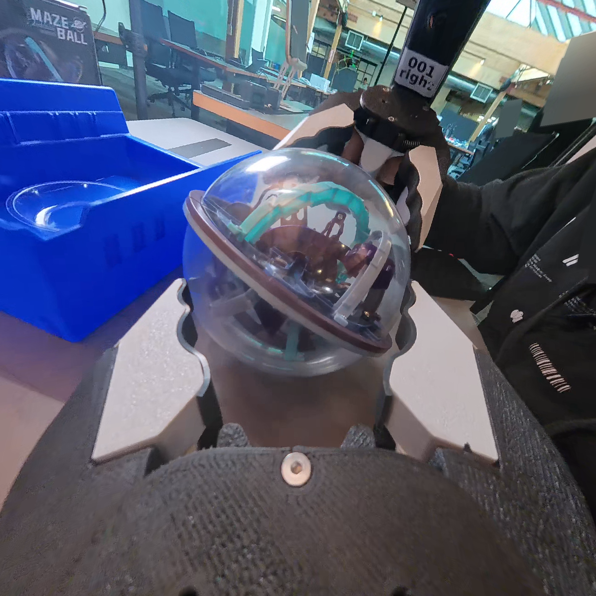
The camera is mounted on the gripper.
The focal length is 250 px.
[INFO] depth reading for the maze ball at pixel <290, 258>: 115 millimetres
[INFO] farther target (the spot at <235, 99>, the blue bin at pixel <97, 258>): the spot at <235, 99>
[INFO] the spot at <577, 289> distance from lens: 233 millimetres
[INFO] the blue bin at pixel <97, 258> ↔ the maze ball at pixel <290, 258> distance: 130 millimetres
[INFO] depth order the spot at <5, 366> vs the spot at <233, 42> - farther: the spot at <233, 42>
